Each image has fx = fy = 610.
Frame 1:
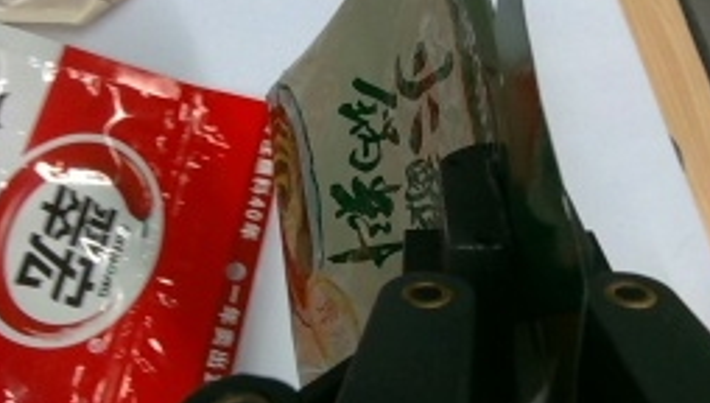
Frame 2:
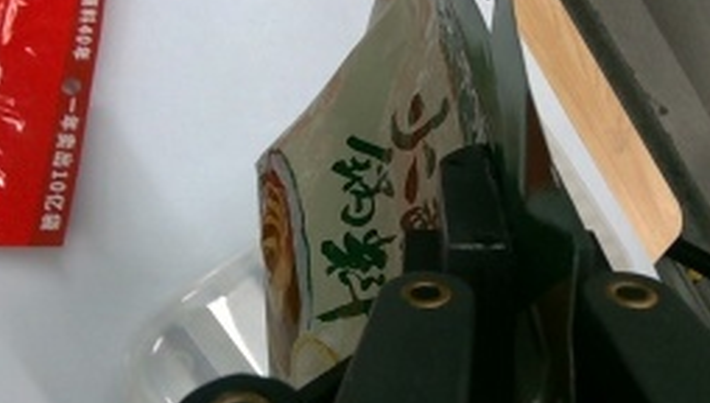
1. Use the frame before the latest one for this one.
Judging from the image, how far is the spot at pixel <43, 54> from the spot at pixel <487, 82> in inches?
9.3 inches.
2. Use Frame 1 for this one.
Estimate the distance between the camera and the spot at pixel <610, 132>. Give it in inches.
14.8 inches.
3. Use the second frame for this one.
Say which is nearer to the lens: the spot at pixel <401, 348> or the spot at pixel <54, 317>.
The spot at pixel <401, 348>.
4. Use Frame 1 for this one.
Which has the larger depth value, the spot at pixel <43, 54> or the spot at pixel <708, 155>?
The spot at pixel <708, 155>.
